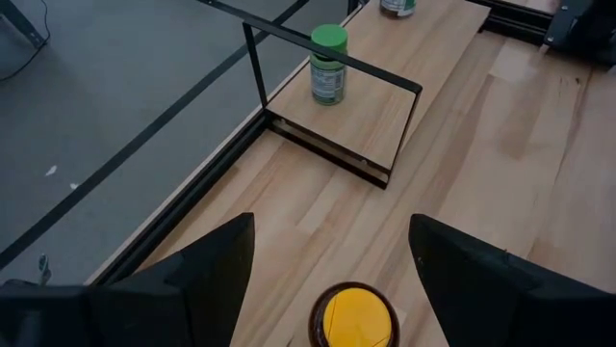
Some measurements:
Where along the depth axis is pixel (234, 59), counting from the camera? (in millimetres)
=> Close to 2041 mm.
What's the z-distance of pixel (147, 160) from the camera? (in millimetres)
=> Depth: 1648 mm.
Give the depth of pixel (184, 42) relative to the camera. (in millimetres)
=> I'd say 2156 mm.
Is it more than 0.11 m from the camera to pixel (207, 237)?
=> nope
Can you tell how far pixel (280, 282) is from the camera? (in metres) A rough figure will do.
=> 0.36 m from the camera.
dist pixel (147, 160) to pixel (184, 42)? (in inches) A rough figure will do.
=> approx 39 in
